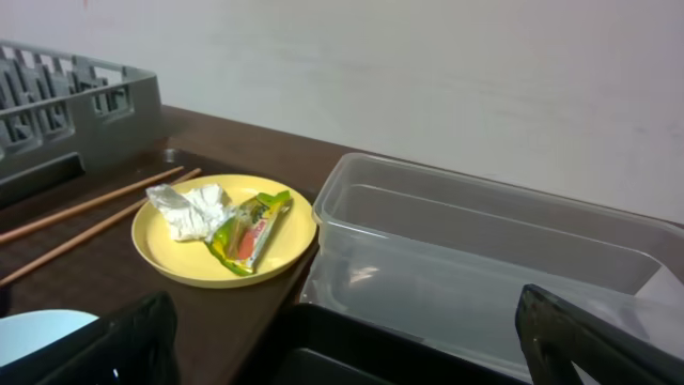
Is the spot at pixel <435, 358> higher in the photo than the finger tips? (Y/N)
N.
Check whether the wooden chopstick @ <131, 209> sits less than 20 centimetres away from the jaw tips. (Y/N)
N.
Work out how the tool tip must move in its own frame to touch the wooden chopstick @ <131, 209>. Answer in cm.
23.5 centimetres left, 10.9 centimetres down, 27.1 centimetres forward.
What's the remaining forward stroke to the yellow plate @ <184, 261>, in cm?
20.0 centimetres.
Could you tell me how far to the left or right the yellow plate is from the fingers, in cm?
14.9 centimetres left.
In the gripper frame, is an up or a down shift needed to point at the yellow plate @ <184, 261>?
Down.
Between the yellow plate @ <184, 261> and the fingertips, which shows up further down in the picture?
The fingertips.
